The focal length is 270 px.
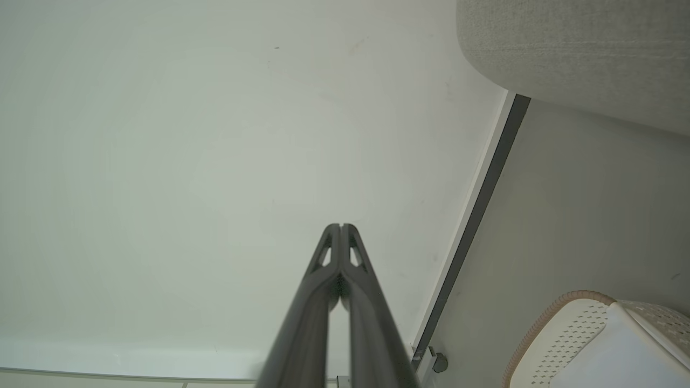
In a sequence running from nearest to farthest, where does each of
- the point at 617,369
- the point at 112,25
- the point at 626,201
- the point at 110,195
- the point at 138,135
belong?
the point at 617,369, the point at 626,201, the point at 112,25, the point at 138,135, the point at 110,195

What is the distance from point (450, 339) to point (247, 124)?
94.2 centimetres

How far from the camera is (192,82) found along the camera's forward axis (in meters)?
0.556

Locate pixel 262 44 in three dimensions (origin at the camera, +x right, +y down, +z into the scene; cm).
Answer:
(-16.2, -34.4, 53.0)

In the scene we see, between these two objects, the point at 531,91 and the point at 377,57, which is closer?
the point at 531,91

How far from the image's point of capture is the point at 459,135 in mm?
652

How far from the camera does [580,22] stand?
0.166 m

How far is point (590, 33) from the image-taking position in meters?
0.163

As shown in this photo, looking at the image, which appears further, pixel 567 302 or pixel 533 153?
pixel 533 153

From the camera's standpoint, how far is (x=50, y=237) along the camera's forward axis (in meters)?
0.719

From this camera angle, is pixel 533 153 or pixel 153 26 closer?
pixel 153 26

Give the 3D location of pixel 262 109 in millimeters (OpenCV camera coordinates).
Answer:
(-180, -235, 593)

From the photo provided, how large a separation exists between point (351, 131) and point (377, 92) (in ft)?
0.336

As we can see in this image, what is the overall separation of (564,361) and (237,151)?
787mm

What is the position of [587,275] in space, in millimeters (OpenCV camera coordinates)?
(456, 115, 464)

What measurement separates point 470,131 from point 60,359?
1.739m

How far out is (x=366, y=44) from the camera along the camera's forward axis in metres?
0.541

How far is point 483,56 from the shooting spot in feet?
0.990

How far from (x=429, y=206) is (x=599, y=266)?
0.391 meters

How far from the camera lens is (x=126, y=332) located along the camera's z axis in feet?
3.097

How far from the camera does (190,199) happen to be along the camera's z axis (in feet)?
2.275

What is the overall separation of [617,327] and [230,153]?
0.791 metres

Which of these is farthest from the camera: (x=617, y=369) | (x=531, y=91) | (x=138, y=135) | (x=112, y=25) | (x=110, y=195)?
(x=110, y=195)
